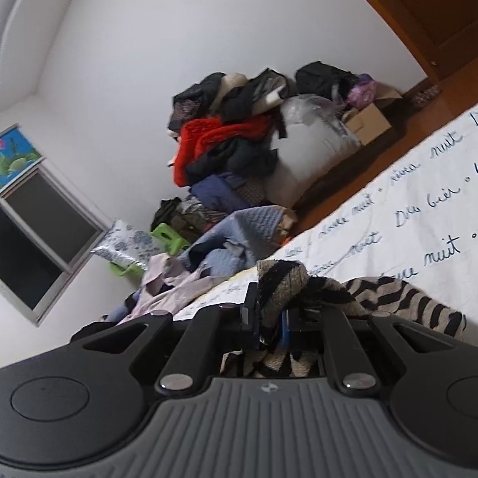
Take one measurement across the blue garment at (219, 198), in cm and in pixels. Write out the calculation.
Physical span ≈ 20.9 cm
Opposite edges: (214, 175), (223, 212)
Span in the image = sqrt((223 - 214)^2 + (212 - 175)^2) = 38 px
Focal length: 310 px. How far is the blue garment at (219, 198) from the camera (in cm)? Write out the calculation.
Depth = focal length * physical span / span in the image = 310 * 20.9 / 38 = 170.5 cm
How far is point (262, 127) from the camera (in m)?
1.750
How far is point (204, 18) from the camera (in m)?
1.786
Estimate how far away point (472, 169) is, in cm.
23.1
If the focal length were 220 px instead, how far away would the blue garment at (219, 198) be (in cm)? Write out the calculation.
Depth = focal length * physical span / span in the image = 220 * 20.9 / 38 = 121.0 cm
